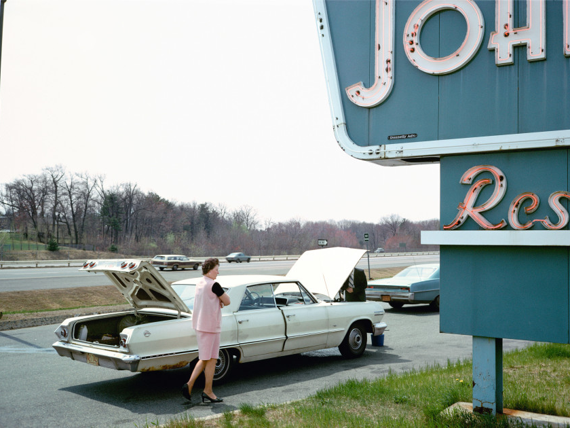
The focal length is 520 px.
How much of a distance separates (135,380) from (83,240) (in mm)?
69630

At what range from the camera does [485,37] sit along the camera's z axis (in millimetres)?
4820

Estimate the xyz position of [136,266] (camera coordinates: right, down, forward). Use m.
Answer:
(-1.76, 0.62, 6.24)

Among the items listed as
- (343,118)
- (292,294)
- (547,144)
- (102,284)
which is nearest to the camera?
(547,144)

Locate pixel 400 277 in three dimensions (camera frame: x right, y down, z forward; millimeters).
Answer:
(3599, 1985, 16329)

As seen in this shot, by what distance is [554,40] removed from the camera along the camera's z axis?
454cm

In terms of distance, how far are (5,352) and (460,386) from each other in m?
7.75

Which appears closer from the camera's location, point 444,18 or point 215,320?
point 444,18

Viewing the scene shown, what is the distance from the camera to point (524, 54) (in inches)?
184

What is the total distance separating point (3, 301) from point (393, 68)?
16170mm

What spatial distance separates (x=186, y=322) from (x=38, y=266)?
3461cm

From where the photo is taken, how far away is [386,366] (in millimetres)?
8245

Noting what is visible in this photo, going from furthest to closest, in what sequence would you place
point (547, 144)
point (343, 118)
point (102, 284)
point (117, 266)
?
point (102, 284), point (117, 266), point (343, 118), point (547, 144)

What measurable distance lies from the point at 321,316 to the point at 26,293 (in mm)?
14243

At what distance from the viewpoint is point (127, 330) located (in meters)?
6.32

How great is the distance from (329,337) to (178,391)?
2688 mm

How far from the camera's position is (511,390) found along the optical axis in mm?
5803

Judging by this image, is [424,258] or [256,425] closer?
[256,425]

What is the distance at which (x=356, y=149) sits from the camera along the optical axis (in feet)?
17.4

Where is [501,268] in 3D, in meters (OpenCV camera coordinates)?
(1.97, 0.50, 4.74)

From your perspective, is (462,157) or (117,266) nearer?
(462,157)

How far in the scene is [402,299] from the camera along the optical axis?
49.3ft

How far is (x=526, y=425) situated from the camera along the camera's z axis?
456 cm
